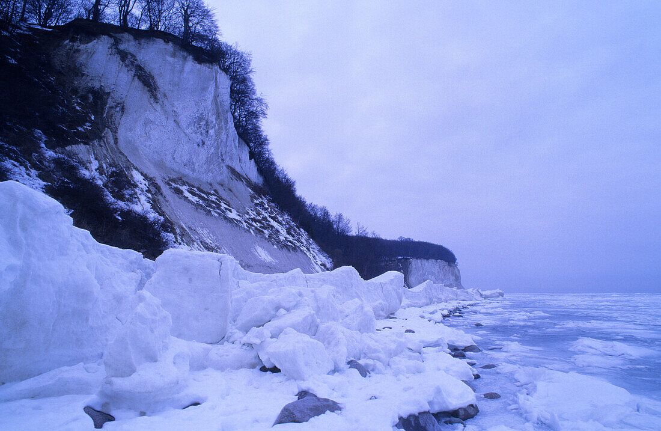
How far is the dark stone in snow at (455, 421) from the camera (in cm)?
372.5
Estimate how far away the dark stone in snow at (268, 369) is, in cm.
460.5
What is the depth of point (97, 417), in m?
2.826
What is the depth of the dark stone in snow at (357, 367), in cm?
490.2
